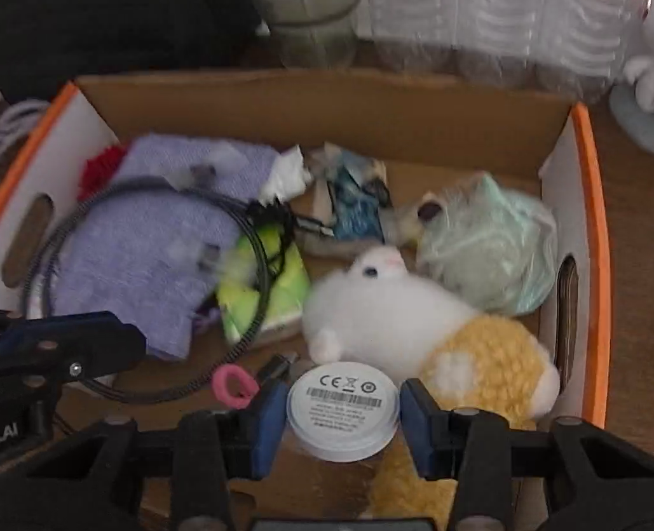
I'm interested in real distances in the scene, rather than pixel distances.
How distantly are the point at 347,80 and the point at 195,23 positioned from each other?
0.143 m

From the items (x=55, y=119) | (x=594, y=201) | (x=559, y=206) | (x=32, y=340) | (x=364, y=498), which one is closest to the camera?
(x=32, y=340)

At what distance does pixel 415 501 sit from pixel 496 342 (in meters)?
0.069

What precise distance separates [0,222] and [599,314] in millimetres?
325

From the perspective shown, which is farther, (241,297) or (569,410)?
(241,297)

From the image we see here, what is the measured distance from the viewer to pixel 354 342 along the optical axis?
0.199 metres

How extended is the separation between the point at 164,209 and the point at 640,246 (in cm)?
28.6

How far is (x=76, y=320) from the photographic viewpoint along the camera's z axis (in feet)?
0.537

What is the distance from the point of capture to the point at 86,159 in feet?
1.021

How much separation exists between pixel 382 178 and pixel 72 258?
0.184 m

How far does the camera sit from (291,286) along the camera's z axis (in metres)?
0.244

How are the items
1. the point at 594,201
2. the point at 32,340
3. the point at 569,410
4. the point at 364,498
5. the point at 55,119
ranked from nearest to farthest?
the point at 32,340
the point at 569,410
the point at 594,201
the point at 364,498
the point at 55,119

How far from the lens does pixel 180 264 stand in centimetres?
23.8

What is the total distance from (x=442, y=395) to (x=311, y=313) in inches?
2.80

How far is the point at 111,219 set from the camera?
24.7 centimetres

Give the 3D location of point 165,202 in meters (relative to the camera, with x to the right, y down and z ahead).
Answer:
(-0.091, -0.036, 0.255)

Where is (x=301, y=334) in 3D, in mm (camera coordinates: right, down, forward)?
(-14, 36, 249)

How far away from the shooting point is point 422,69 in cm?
33.7

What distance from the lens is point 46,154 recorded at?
273 mm

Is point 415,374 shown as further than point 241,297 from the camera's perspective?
No

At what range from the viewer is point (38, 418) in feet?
0.360

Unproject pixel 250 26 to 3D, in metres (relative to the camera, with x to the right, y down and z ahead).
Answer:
(-0.069, -0.211, 0.377)

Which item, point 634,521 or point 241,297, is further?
point 241,297
